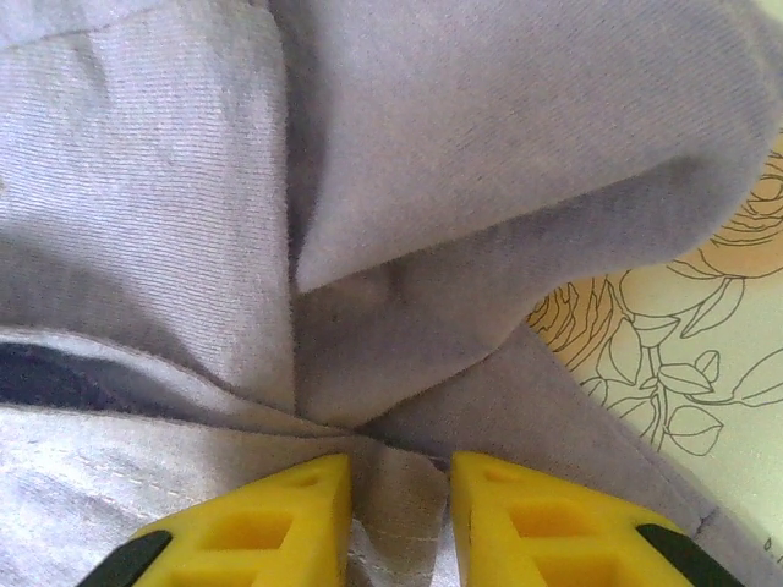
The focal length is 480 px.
> The cloth near <289, 219>: left or right of the hand?
left
> Wrist camera view: which way, up or down, to aim the gripper at the cloth near <289, 219>?
up
> Work out how far the cloth near <289, 219> is from the camera's viewpoint. I need it in mm. No need to be exact. Number only.
70
